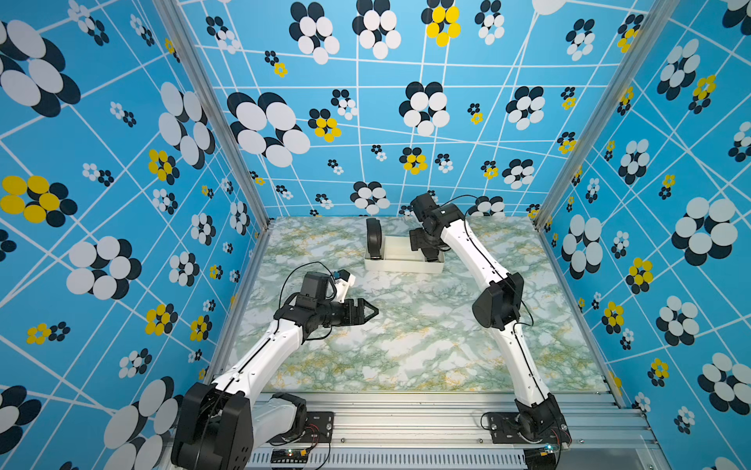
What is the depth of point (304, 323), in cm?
59.1
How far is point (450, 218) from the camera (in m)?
0.712
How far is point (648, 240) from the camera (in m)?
0.754
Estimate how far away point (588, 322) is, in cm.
98.0
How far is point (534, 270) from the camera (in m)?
1.072
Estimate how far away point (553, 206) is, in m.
1.162
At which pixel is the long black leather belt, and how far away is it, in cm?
(374, 230), 97.0 cm
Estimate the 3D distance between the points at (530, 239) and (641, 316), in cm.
46.4
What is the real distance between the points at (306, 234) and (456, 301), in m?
0.649
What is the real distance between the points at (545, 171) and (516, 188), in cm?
11.5
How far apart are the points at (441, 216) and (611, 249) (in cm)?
58.6
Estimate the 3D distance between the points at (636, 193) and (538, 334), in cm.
48.8
